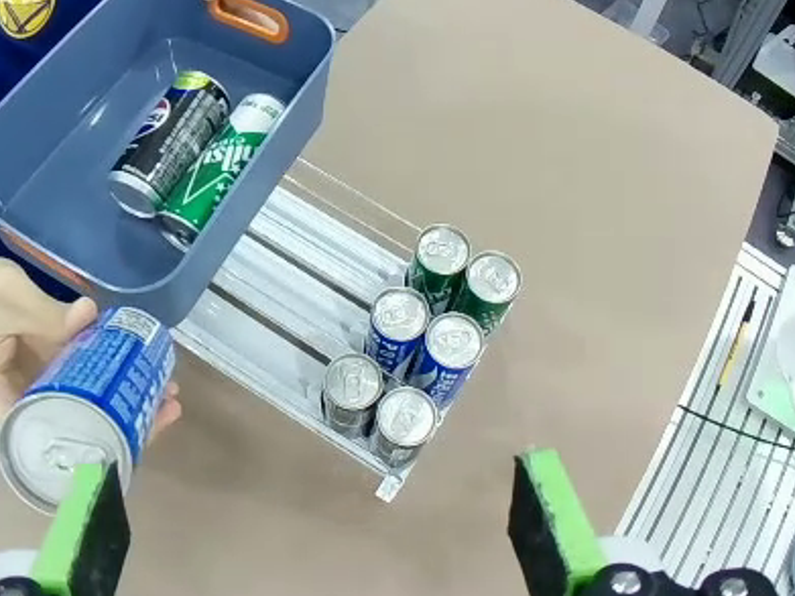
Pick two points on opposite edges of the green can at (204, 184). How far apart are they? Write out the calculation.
Real size ≈ 14.2 cm
Edge pixels: (168, 237), (267, 95)
Size in the image = sqrt((267 - 168)^2 + (237 - 95)^2) = 173 px
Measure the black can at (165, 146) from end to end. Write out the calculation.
Real size ≈ 12.8 cm
Edge pixels: (122, 204), (216, 81)
Size in the image = sqrt((216 - 122)^2 + (204 - 81)^2) = 155 px
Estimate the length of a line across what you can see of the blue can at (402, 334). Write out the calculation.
Real size ≈ 4.6 cm
Edge pixels: (371, 325), (422, 340)
Size in the image = sqrt((422 - 371)^2 + (340 - 325)^2) = 53 px
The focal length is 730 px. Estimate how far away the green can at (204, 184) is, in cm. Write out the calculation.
Distance = focal length * real size / size in the image = 730 * 14.2 / 173 = 59.9 cm
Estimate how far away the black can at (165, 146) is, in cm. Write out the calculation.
Distance = focal length * real size / size in the image = 730 * 12.8 / 155 = 60.3 cm
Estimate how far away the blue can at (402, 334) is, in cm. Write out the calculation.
Distance = focal length * real size / size in the image = 730 * 4.6 / 53 = 63.4 cm
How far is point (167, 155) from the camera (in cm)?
55.0
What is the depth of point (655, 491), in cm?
81.5
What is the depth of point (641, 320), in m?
0.782
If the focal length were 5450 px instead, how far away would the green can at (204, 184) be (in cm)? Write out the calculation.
Distance = focal length * real size / size in the image = 5450 * 14.2 / 173 = 447.3 cm
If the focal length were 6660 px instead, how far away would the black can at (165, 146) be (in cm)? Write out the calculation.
Distance = focal length * real size / size in the image = 6660 * 12.8 / 155 = 550.0 cm
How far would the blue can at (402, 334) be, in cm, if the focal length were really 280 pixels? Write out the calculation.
Distance = focal length * real size / size in the image = 280 * 4.6 / 53 = 24.3 cm
